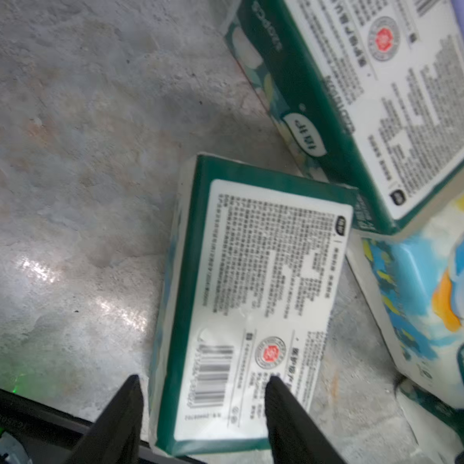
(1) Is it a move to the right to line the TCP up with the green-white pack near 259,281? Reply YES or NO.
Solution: YES.
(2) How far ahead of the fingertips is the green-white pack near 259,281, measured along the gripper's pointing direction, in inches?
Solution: 1.7
